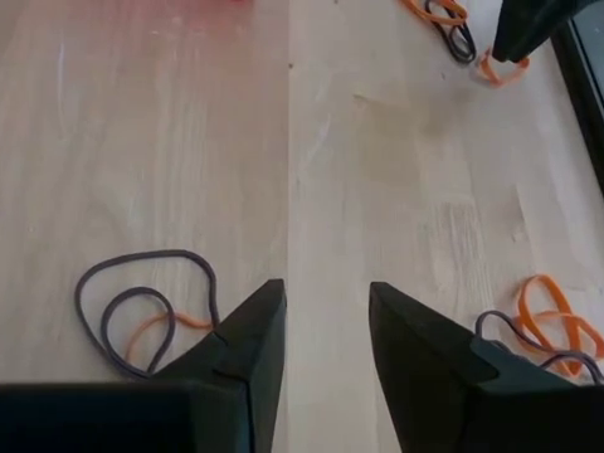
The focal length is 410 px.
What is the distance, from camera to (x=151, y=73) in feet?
0.69

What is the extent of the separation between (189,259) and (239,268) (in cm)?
2.4

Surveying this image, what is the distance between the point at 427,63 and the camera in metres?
0.32

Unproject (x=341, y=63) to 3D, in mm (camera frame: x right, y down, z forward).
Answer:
(27, -111, 278)

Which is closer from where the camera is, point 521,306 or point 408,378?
point 408,378

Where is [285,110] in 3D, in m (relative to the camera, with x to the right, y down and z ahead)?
(-0.010, -0.069, 0.241)

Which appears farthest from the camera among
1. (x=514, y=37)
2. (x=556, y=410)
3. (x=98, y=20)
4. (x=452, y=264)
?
(x=514, y=37)

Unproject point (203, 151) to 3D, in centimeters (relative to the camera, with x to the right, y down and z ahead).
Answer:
(-5.0, -3.8, 20.7)

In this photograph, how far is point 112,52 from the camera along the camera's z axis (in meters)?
0.21

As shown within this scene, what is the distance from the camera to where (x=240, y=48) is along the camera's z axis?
0.24 m

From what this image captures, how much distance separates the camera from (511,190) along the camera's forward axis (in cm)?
30.9

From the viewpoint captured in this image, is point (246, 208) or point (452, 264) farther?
point (452, 264)

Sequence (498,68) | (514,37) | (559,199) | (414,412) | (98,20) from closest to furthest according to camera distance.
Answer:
(414,412)
(98,20)
(514,37)
(559,199)
(498,68)

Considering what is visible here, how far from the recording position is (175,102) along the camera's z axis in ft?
0.69

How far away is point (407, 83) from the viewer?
301 mm

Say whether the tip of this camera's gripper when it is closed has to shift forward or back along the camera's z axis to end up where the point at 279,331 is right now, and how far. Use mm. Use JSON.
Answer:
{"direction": "back", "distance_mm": 19}

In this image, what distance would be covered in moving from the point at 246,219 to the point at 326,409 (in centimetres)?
9.7

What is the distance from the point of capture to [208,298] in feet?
0.59

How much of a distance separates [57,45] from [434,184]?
0.754ft

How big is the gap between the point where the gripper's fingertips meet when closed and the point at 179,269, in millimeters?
95

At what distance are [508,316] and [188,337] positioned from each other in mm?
199

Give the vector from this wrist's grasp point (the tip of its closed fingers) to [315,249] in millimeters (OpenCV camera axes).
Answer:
(-1, -7, 106)

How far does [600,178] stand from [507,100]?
11.2 centimetres

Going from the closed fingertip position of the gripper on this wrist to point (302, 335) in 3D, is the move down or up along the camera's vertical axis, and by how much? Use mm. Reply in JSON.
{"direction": "down", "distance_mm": 33}

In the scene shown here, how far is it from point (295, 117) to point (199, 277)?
0.374 ft

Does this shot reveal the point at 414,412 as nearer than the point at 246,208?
Yes

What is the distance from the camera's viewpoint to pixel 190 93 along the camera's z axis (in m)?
0.22
